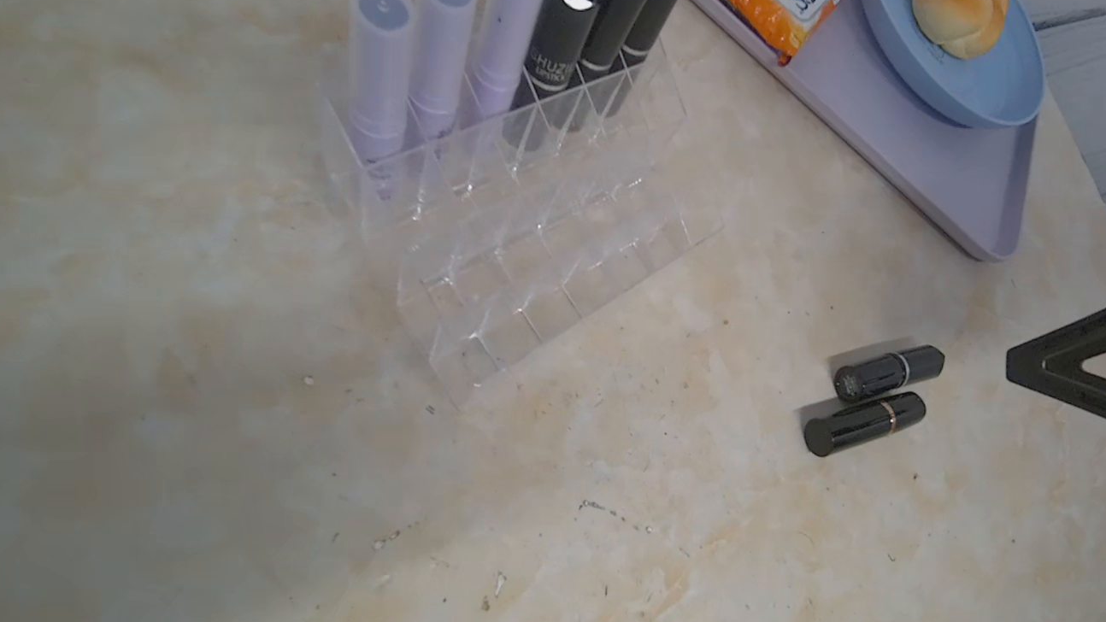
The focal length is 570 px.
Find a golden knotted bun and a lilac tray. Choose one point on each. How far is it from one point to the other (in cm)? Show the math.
Golden knotted bun: pixel (955, 13), depth ≈ 43.0 cm
Lilac tray: pixel (955, 170), depth ≈ 43.2 cm
Difference across the image ≈ 11.0 cm
Depth difference = 43.2 - 43.0 = 0.2 cm
Distance = sqrt(difference across the image^2 + depth difference^2) = sqrt(11.0^2 + 0.2^2) = 11.0 cm
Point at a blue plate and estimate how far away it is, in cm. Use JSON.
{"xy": [1007, 77], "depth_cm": 47.3}
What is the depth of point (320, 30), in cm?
25.3
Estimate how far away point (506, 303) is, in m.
0.254
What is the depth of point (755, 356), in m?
0.308
